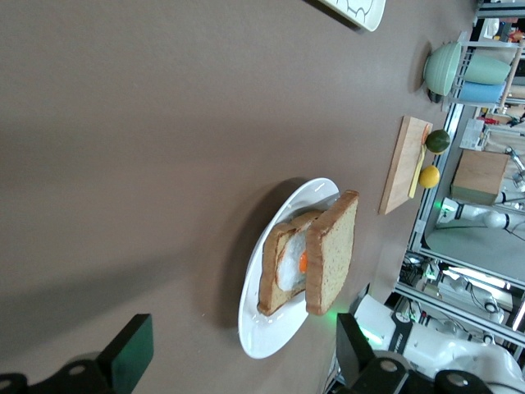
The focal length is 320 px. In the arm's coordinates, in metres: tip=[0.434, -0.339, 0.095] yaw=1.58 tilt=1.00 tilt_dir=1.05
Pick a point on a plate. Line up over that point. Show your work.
Plate: pixel (263, 334)
Going straight down, the gripper lands at: (133, 250)
Error right in the image ≈ 0.112 m
Error up in the image ≈ -0.194 m
Image right, in the arm's axes = (cos(yaw), sin(yaw)) = (cos(1.58), sin(1.58)) = (-0.009, 1.000)
Image up, in the arm's axes = (-sin(yaw), cos(yaw)) = (-1.000, -0.009)
Move = error right · image right + error up · image up = 0.112 · (-0.009, 1.000) + (-0.194) · (-1.000, -0.009) = (0.193, 0.114) m
Target = tip + move = (0.434, -0.339) + (0.193, 0.114) = (0.627, -0.225) m
Length of the move = √(0.193² + 0.114²) = 0.224 m
Lined up to begin with (within 0.02 m)? 0.224 ≥ 0.02, so no
